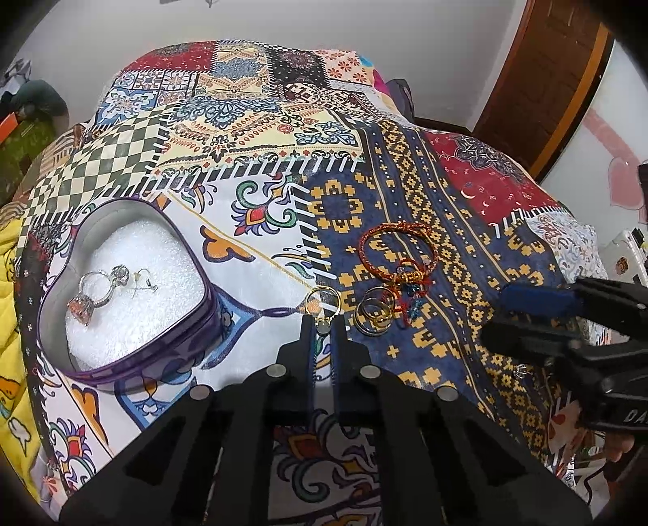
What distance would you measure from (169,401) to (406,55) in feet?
5.94

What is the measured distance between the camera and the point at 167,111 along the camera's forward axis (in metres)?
0.18

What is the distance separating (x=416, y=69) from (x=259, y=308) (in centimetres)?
182.0

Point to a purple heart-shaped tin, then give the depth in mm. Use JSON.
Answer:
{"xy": [134, 356], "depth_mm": 68}

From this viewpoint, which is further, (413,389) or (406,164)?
(406,164)

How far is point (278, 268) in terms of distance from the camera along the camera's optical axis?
0.14m

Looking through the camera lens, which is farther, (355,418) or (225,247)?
(225,247)

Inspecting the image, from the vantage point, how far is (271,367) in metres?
0.08

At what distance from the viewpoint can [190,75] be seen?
1.253ft

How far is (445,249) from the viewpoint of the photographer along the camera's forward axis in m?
0.18

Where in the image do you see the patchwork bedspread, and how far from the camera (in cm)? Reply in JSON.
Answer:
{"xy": [259, 121], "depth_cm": 18.5}

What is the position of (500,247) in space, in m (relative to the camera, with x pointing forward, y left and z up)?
(0.163, -0.140, 0.011)

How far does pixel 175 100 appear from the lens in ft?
1.18

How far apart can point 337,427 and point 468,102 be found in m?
2.30

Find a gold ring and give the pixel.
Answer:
[323,300]

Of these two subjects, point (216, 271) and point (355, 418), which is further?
point (216, 271)

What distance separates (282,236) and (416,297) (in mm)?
92

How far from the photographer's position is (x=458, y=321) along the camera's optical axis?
0.14m

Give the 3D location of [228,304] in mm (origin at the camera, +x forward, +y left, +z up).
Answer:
(120, 50, -23)

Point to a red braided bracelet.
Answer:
[399,251]

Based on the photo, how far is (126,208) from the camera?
0.351 ft
